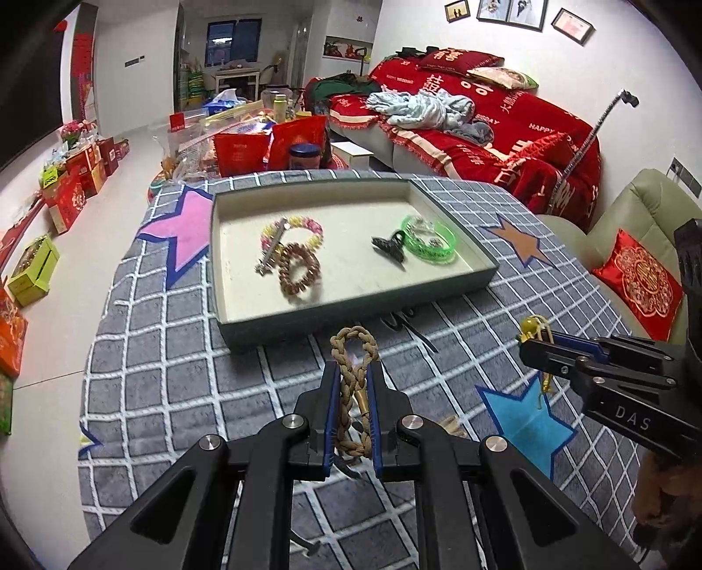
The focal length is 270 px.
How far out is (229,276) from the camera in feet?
0.803

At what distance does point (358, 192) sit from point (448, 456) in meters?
0.364

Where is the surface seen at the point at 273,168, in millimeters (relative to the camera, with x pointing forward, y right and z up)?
(642, -216, 353)

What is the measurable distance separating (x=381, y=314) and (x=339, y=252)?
0.294ft

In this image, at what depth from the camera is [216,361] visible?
18.7 cm

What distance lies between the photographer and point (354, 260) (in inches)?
11.12

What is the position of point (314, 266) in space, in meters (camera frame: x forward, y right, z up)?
(0.250, -0.037, 0.031)

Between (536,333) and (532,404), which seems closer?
(536,333)

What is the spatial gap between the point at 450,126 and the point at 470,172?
1.754 feet

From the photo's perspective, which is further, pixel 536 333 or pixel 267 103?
pixel 267 103

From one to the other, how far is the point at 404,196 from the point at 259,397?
353mm

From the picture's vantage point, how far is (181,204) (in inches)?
12.57

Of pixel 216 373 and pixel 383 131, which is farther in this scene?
pixel 383 131

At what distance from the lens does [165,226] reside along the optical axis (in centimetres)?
28.4

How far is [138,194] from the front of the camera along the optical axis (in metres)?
1.337

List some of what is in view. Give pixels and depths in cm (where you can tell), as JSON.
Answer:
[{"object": "tray", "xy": [272, 330], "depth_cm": 19.5}, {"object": "braided cord bracelet", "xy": [353, 373]}]

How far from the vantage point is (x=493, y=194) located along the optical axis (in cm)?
52.1

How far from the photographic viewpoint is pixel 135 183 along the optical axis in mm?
1441
